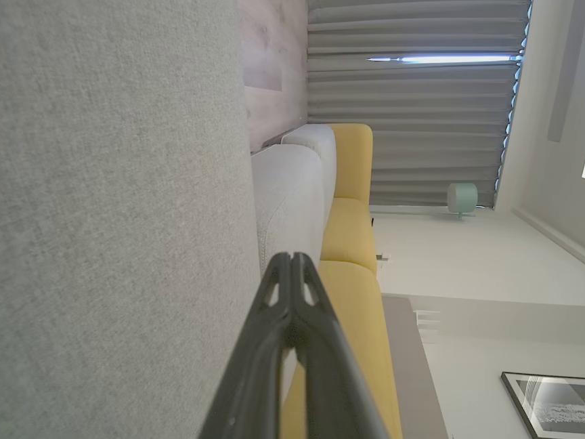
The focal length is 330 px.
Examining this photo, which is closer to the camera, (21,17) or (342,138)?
(21,17)

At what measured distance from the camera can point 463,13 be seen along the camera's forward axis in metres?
3.05

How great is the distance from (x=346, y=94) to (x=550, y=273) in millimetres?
2371

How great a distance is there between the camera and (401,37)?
3193 millimetres

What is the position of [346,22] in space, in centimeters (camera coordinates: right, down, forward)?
(51.3, -188.6, 322.2)

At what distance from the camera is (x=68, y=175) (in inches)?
5.25

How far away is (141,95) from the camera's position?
0.18 metres

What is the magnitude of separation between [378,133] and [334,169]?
1.43 m

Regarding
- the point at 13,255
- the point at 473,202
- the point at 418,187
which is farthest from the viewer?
the point at 418,187

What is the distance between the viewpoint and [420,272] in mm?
2233

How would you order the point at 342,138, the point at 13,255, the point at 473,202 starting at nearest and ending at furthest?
the point at 13,255, the point at 342,138, the point at 473,202

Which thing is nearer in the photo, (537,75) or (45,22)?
(45,22)

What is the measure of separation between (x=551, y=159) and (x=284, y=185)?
10.654ft

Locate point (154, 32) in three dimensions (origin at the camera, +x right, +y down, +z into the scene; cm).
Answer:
(-8.0, -10.8, 19.2)

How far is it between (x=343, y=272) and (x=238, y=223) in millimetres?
1373

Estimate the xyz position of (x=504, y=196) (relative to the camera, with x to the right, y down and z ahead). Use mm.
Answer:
(2225, -239, 3467)

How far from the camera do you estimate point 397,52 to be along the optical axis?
127.45 inches

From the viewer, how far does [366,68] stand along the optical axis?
130.79 inches

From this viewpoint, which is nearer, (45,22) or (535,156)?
(45,22)

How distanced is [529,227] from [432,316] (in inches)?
70.40

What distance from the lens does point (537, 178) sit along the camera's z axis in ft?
10.46

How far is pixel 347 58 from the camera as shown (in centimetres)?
332.1

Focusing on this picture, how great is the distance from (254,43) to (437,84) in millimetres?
2346
